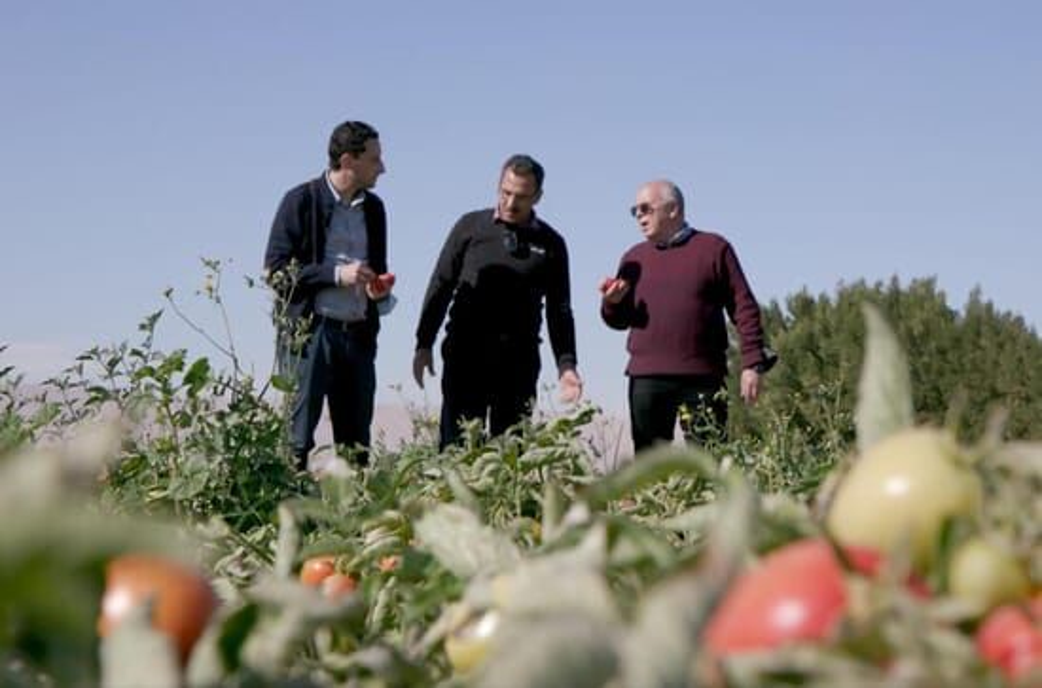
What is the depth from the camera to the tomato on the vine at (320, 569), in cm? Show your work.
Edges: (299, 571), (336, 571)
Actual span parallel to the image plane: about 4.0 cm
Span in the image = 336 - 299 = 37 px
Focal length: about 2540 px
Depth = focal length * actual span / span in the image = 2540 * 4.0 / 37 = 274.6 cm
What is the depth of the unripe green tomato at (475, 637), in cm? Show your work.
Edges: (448, 661), (500, 615)
Actual span parallel to the image plane: about 4.1 cm
Span in the image = sqrt((500 - 448)^2 + (661 - 615)^2) = 69 px
Depth = focal length * actual span / span in the image = 2540 * 4.1 / 69 = 150.9 cm
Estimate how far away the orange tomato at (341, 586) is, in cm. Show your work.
Edges: (321, 585), (356, 585)
Actual span parallel to the image plane: about 3.5 cm
Span in the image = 356 - 321 = 35 px
Depth = focal length * actual span / span in the image = 2540 * 3.5 / 35 = 254.0 cm
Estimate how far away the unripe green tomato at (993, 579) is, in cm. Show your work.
Edges: (947, 576), (1027, 576)
Actual span parallel to the image plane: about 3.8 cm
Span in the image = 1027 - 947 = 80 px
Depth = focal length * actual span / span in the image = 2540 * 3.8 / 80 = 120.7 cm
